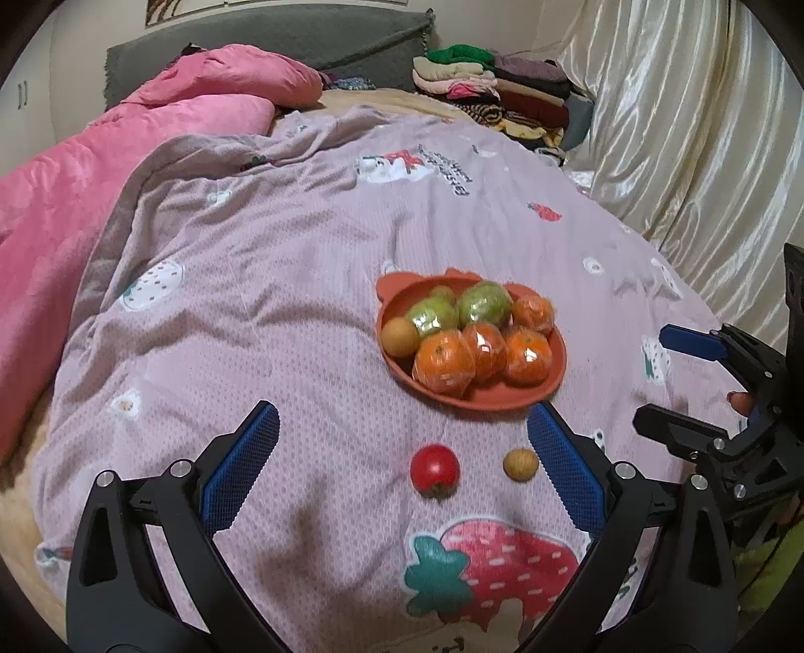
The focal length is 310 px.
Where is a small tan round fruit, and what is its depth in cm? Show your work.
Position in the image: (400, 337)
Edge pixels: (386, 322), (413, 355)
Span in pixels = √((413 − 386)² + (355 − 322)²) = 43 px
True span ≈ 2.7 cm
Depth = focal length × true span ÷ span in pixels = 310 × 2.7 ÷ 43 = 19.5 cm
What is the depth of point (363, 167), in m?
0.427
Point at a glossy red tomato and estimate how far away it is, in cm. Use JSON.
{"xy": [435, 471], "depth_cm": 15.5}
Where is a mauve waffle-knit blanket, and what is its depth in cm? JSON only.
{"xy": [280, 282], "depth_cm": 22.7}
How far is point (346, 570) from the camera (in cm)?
12.0
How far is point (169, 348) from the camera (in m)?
0.194
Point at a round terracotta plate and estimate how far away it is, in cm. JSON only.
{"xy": [555, 367], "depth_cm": 22.5}
